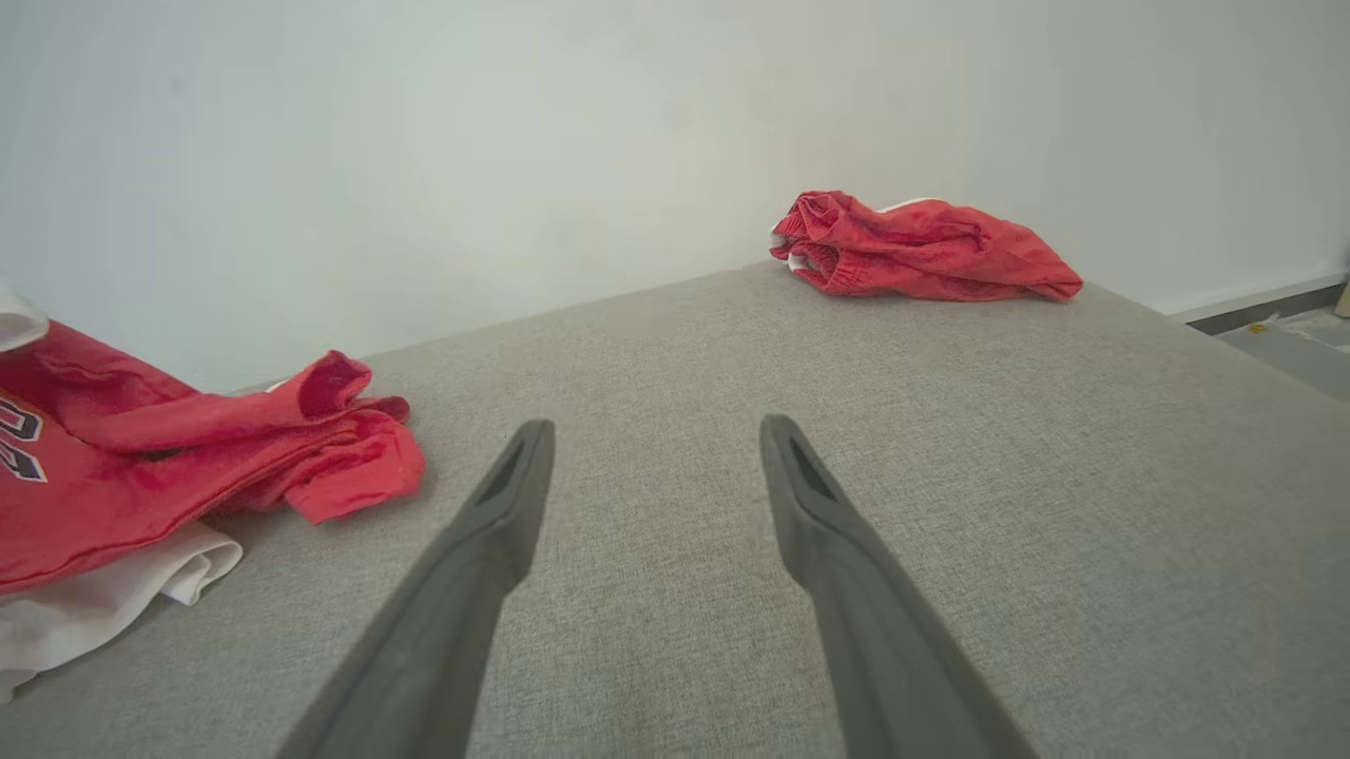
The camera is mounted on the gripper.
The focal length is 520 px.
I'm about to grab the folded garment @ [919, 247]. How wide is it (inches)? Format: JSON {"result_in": 2.4}
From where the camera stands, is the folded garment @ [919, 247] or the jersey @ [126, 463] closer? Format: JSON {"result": "jersey"}
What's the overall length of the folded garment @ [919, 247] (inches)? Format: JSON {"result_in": 7.8}
